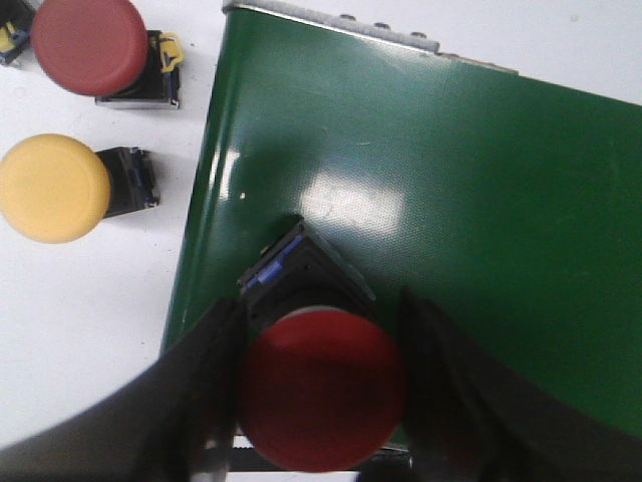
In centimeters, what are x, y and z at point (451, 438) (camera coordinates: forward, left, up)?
(8.7, -2.3, -3.8)

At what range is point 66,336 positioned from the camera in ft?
0.816

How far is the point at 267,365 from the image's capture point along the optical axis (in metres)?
0.107

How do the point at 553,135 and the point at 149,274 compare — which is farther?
the point at 149,274

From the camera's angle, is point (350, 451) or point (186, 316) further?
point (186, 316)

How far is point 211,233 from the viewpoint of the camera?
0.599 feet

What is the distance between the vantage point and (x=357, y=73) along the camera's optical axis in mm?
182

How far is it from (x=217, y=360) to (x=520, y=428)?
0.055 metres

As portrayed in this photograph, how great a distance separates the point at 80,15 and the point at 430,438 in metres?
0.167

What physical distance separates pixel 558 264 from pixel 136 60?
174 mm

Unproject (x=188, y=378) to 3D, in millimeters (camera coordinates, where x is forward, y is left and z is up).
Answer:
(82, 22, -26)

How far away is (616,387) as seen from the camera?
20.0 cm

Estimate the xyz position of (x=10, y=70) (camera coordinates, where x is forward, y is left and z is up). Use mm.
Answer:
(237, 149, 71)

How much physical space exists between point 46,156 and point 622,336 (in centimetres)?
22.7

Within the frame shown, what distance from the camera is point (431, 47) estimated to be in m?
0.183

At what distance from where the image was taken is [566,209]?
0.193 m

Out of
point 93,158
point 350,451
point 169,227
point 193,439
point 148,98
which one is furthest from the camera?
point 169,227

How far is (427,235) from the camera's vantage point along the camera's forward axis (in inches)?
7.46

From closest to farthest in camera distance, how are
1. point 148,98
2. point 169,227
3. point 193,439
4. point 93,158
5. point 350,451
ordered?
point 193,439 < point 350,451 < point 93,158 < point 148,98 < point 169,227

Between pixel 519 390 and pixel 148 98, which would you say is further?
pixel 148 98

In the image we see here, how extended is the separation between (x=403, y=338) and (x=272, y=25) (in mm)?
119

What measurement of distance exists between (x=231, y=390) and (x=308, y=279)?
5.8cm

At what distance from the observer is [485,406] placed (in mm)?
76
